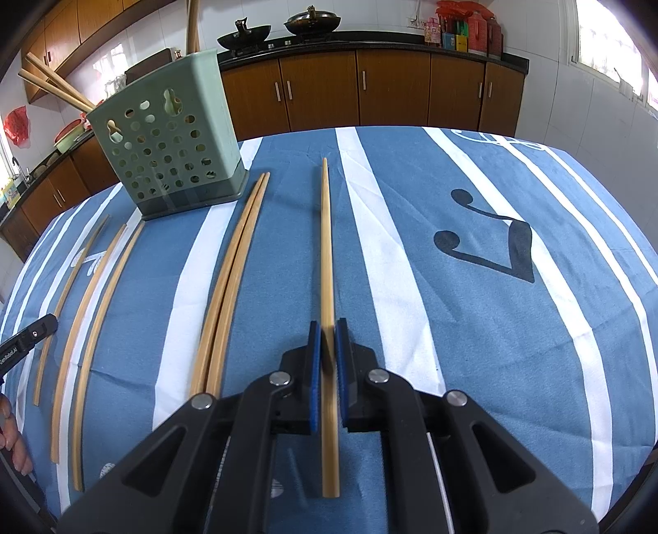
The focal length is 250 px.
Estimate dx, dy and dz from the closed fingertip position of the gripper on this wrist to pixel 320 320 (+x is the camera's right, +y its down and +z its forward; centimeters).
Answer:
(-0.5, -0.8, 0.5)

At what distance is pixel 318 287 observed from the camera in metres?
0.150

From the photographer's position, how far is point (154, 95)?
0.126m

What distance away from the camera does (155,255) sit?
184 millimetres

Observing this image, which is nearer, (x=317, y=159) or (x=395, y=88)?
(x=317, y=159)

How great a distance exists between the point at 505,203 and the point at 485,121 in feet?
5.147

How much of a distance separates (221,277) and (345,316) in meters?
0.083

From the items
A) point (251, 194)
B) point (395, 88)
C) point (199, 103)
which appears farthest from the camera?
point (395, 88)

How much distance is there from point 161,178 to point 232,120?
1.183 metres

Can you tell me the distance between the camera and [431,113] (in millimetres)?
1170

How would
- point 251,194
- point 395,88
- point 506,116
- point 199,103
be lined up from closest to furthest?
point 199,103 < point 251,194 < point 395,88 < point 506,116

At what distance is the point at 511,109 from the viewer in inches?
42.96

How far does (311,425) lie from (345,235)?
0.440 feet

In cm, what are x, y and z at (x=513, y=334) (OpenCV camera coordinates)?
(10.9, 3.9, 11.5)

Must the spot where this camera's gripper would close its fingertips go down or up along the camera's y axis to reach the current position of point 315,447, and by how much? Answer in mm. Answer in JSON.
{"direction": "down", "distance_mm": 45}

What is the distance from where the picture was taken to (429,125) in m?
1.229

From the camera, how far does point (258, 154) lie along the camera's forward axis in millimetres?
282

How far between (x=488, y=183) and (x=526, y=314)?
15.5 centimetres

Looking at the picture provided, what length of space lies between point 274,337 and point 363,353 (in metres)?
0.057

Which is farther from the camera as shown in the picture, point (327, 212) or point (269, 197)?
point (269, 197)

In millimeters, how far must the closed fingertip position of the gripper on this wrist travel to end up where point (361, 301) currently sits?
28

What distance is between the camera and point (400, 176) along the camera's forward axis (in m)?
0.224

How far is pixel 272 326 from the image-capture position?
135mm

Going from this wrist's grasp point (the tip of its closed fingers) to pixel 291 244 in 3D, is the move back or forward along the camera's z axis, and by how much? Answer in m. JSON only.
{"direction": "forward", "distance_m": 0.046}

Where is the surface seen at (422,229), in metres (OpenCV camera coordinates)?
(0.069, -0.028, 0.175)

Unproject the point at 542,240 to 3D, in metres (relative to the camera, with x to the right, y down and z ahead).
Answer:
(0.185, -0.023, 0.158)

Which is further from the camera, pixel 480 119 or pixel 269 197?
pixel 480 119
